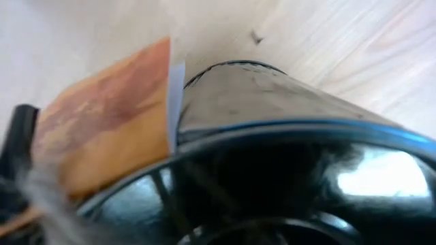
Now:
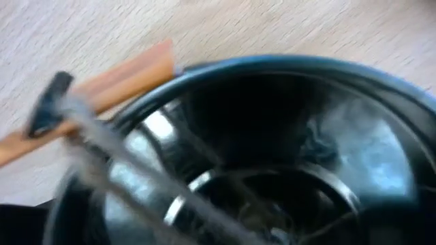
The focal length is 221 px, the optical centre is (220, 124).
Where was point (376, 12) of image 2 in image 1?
out of view
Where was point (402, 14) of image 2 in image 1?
out of view
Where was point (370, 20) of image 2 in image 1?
out of view
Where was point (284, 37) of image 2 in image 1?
out of view
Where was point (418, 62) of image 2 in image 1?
out of view
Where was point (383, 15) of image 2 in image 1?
out of view
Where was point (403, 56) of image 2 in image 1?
out of view
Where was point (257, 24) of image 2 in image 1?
out of view
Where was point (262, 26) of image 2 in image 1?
out of view
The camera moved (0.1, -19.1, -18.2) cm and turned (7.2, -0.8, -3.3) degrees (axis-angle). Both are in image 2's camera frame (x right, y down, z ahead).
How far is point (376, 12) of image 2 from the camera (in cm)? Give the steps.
Match in image 1: out of view, so can't triangulate
Depth ≈ 10.5 cm
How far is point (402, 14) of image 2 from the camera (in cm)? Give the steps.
Match in image 1: out of view, so can't triangulate
Depth ≈ 10.5 cm
